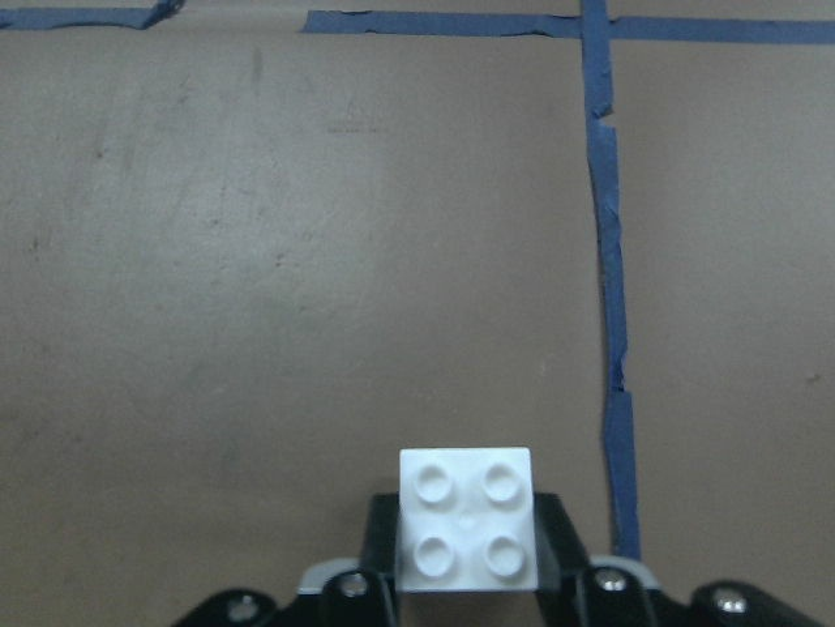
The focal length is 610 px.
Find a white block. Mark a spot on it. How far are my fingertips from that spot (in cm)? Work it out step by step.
Where the fingertips would meet: pixel (464, 532), depth ~ 16.0 cm
White block: pixel (465, 538), depth ~ 14.1 cm
Ahead = object depth - fingertip depth = 14.1 - 16.0 = -1.9 cm
Right of the fingertips ~ -0.1 cm
Down from the fingertips ~ -0.5 cm
Distance = sqrt(ahead**2 + right**2 + down**2) = sqrt((-1.9)**2 + (-0.1)**2 + (-0.5)**2) = 2.0 cm
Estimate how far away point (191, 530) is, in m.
0.170
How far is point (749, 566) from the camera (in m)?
0.165
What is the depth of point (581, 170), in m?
0.202
